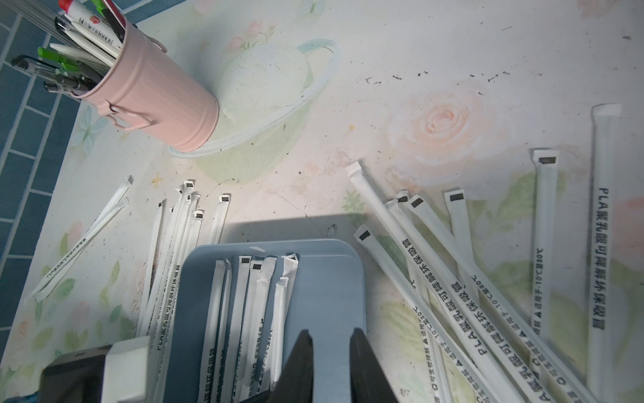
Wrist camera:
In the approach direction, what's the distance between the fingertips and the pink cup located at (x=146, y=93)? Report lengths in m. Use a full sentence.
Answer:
The fingertips would draw even with the pink cup located at (x=146, y=93) after a forward move of 0.209 meters.
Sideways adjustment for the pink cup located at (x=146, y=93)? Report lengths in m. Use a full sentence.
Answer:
The lateral move that lines the hand up with the pink cup located at (x=146, y=93) is 0.197 meters left.
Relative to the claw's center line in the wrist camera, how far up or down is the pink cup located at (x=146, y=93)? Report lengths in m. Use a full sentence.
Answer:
The up/down move of the end effector in its own frame that lines it up with the pink cup located at (x=146, y=93) is 0.083 meters up.
